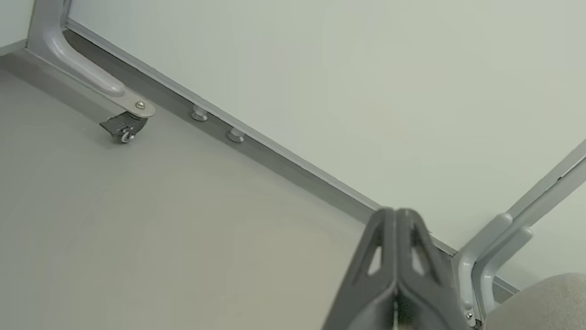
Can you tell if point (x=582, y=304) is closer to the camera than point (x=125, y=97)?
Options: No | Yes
Yes
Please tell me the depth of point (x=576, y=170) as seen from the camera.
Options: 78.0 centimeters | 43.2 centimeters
78.0 centimeters
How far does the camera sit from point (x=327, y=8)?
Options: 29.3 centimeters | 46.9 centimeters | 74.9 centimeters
74.9 centimeters
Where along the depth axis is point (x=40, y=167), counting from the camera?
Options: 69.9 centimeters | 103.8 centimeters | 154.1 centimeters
69.9 centimeters
